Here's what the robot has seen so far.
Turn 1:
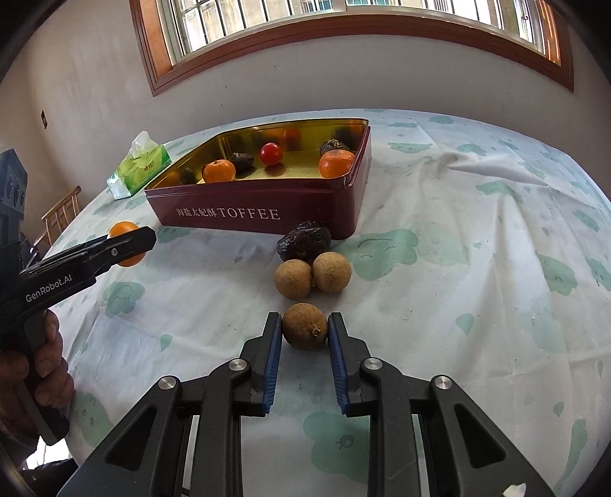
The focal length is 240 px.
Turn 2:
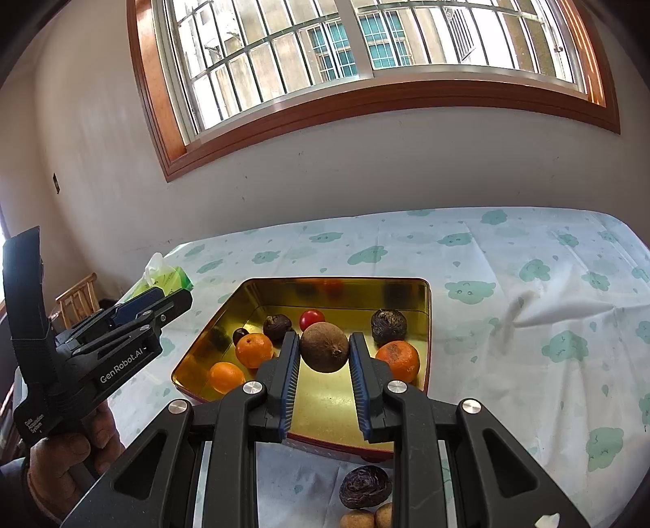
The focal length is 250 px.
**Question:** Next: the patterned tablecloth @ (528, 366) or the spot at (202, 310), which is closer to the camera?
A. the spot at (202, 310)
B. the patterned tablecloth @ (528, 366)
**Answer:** B

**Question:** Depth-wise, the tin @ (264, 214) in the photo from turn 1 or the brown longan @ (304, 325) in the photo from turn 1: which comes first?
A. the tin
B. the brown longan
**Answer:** B

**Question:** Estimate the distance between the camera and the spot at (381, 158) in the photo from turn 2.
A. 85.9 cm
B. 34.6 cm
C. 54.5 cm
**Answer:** C

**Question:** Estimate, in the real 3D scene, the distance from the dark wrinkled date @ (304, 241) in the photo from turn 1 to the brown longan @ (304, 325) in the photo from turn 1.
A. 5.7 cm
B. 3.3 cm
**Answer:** A

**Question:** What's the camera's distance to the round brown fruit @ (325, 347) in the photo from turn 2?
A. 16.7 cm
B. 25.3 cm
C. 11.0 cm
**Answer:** C

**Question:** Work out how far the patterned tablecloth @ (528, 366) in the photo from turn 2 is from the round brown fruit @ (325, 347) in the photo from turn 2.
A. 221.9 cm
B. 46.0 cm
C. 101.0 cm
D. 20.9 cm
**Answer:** D

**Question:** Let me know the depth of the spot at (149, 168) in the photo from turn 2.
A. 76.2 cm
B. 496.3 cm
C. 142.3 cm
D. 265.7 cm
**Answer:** A

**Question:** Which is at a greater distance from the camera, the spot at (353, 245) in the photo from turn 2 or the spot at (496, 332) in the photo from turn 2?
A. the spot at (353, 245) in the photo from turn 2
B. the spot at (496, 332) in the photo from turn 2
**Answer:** A

